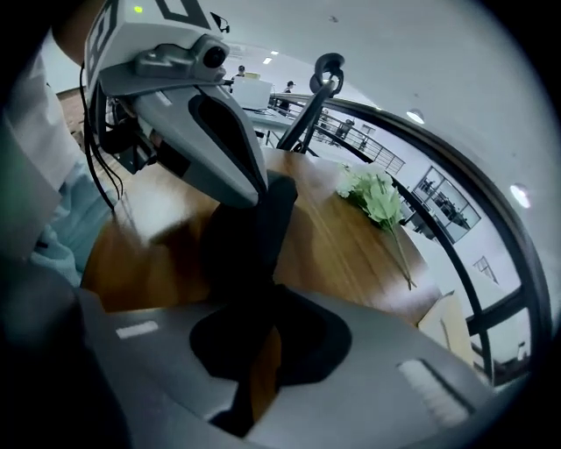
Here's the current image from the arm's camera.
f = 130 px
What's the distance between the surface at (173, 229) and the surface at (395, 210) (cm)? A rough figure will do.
36cm
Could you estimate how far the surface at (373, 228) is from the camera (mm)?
234mm
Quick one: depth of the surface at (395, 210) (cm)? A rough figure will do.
21cm
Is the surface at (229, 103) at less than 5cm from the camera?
no
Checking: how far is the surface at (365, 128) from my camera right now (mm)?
3727mm
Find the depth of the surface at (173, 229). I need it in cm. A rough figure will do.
12cm
